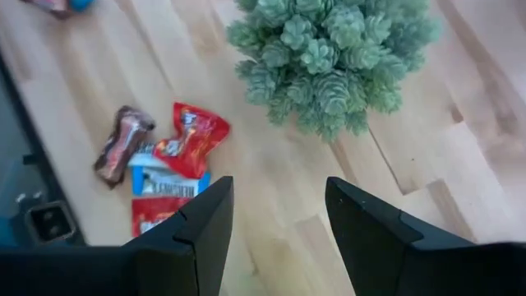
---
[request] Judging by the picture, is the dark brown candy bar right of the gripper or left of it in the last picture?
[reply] left
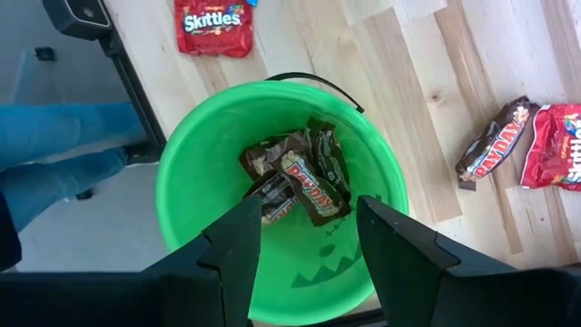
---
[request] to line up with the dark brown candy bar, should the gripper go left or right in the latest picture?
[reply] right
